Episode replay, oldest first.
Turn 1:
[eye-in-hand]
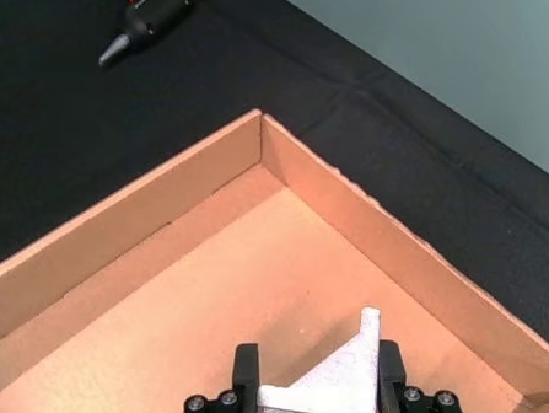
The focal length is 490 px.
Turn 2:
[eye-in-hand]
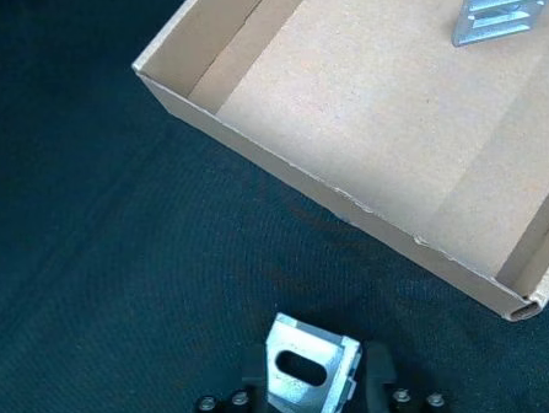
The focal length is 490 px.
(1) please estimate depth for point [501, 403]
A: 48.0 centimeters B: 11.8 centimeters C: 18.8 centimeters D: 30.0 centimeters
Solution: C: 18.8 centimeters
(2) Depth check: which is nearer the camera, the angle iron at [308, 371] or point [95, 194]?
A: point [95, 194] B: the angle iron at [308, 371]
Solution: B: the angle iron at [308, 371]
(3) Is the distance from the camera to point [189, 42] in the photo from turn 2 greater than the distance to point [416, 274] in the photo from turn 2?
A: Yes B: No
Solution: A: Yes
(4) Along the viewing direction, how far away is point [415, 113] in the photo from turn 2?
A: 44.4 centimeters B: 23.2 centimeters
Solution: B: 23.2 centimeters
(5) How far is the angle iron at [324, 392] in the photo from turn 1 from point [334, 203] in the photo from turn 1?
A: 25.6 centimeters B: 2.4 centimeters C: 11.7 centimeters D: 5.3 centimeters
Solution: C: 11.7 centimeters
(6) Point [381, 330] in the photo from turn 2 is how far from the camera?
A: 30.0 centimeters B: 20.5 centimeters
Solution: B: 20.5 centimeters
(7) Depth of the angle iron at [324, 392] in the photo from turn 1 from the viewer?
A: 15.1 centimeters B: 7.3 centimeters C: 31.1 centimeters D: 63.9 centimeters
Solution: A: 15.1 centimeters
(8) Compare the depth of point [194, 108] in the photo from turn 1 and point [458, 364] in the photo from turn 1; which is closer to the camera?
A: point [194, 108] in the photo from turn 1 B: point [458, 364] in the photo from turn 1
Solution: B: point [458, 364] in the photo from turn 1
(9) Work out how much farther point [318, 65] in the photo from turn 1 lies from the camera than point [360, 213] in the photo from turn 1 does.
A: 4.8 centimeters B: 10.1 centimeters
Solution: B: 10.1 centimeters
